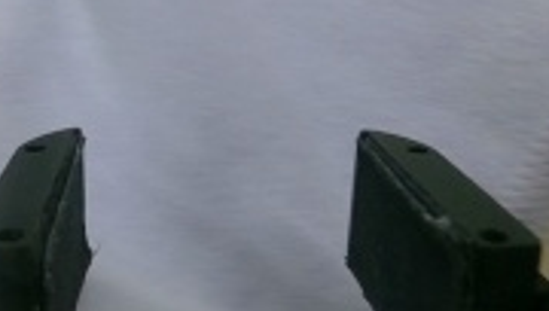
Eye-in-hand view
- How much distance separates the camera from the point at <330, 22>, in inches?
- The camera is 7.2 in from the point at <330, 22>.
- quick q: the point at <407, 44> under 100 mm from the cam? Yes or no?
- no
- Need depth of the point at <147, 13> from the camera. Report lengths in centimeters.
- Its depth is about 18.1 cm.
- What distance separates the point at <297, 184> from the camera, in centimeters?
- Close to 15.9 cm.
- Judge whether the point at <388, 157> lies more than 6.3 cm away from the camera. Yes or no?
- yes
